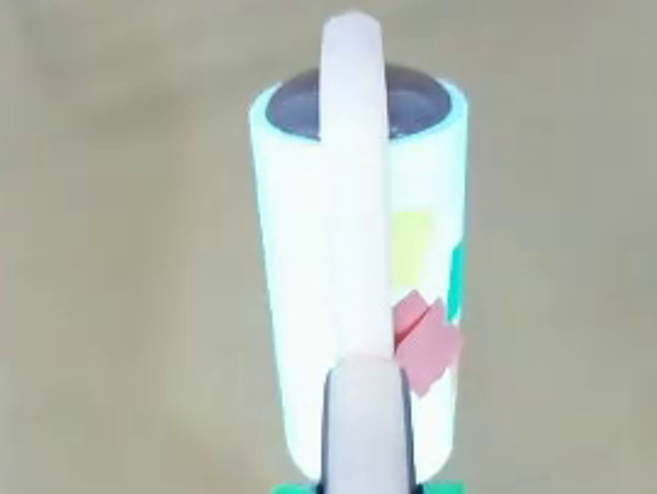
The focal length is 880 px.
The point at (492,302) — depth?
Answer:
49.4 cm
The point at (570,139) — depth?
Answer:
46.3 cm
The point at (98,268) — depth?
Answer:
47.3 cm
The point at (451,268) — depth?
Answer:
19.8 cm
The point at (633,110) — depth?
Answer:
45.9 cm
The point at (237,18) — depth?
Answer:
43.1 cm
